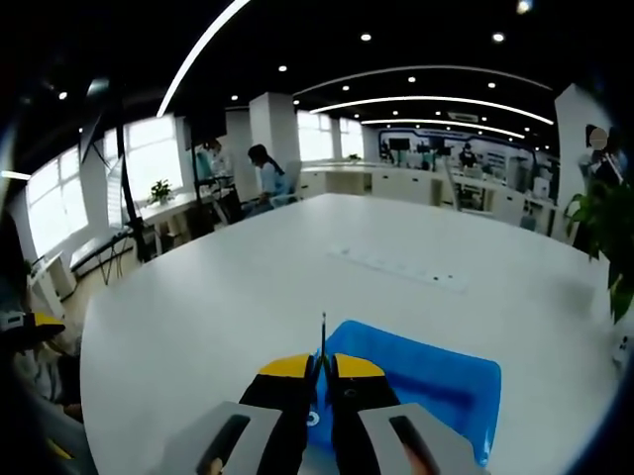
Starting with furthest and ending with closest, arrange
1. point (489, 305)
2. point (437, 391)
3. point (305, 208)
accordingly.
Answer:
1. point (305, 208)
2. point (489, 305)
3. point (437, 391)

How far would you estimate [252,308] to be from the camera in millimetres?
306

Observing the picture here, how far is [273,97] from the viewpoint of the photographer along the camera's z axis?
310.9 centimetres

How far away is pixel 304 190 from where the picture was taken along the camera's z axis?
3.269m

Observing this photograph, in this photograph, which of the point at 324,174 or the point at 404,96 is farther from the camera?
the point at 404,96

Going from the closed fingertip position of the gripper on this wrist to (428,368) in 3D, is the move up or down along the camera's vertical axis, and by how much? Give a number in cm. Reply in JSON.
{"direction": "down", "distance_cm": 4.9}

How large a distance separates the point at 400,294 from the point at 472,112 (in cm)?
583.3

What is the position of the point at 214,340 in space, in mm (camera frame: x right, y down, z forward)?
(-144, 121, 243)

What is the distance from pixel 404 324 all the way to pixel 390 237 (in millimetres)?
299

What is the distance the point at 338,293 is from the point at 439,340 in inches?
6.71

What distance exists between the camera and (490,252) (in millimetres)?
387

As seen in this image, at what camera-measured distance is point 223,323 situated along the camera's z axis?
0.903 ft

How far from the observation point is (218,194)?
1910mm

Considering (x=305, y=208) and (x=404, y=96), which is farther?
(x=404, y=96)

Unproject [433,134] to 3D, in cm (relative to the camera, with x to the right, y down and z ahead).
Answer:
(300.3, -313.3, 427.9)

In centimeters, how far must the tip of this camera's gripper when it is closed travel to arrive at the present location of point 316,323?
14.9

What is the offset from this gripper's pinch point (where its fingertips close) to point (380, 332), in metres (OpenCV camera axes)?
(0.053, 0.014, 0.055)

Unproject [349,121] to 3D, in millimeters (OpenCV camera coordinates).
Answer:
(851, -3772, 5112)

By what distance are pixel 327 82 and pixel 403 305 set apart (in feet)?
14.175

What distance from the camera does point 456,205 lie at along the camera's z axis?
0.844m

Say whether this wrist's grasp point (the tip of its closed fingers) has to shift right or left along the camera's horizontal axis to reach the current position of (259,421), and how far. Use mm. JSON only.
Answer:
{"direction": "left", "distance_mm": 22}

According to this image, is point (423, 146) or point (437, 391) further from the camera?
point (423, 146)

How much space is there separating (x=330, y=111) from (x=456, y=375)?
20.560 ft

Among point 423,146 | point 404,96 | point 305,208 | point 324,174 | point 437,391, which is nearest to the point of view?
point 437,391

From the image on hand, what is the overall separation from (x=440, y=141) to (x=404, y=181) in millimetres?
3398

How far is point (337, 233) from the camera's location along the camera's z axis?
560mm

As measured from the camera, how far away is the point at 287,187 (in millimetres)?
2029
